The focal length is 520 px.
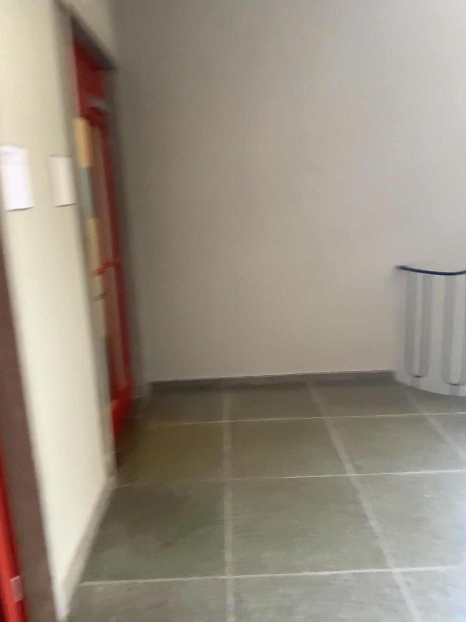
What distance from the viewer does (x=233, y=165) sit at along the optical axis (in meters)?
3.84

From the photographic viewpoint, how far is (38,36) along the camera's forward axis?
6.93 ft

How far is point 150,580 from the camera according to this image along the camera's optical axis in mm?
2096

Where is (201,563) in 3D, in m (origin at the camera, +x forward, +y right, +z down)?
(2.18, -0.14, 1.07)

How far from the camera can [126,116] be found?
3.72 m

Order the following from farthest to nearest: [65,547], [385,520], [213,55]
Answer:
1. [213,55]
2. [385,520]
3. [65,547]

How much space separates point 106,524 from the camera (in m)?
2.46

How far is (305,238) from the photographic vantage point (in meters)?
3.98

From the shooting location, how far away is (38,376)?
6.33 feet

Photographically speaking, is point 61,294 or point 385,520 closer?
point 61,294

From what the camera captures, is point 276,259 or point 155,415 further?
point 276,259

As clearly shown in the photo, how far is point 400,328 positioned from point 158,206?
84.3 inches

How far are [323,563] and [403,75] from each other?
328 cm

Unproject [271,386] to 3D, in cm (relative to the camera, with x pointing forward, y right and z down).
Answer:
(415, 30, 62)

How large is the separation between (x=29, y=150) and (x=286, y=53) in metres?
2.41

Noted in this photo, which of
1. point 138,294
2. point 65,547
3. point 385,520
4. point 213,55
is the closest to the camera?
point 65,547

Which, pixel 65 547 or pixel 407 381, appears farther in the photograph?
pixel 407 381

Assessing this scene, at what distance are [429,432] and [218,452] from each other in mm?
1335

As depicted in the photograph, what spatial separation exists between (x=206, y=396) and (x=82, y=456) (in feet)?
5.56

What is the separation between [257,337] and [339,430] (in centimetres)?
109

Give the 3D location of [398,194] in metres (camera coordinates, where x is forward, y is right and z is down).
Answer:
(3.91, 1.24, -0.87)

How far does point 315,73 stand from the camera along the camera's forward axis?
3711mm

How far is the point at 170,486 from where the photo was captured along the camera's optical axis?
2766 millimetres
